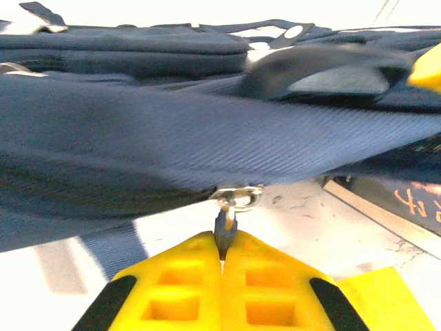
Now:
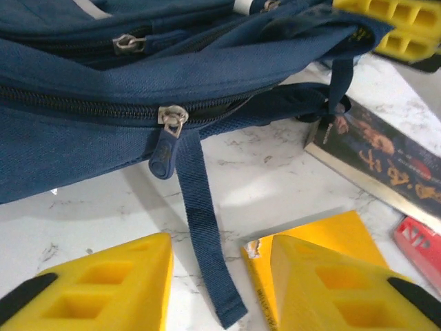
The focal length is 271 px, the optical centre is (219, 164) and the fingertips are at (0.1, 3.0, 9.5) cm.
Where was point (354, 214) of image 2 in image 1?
[393, 272]
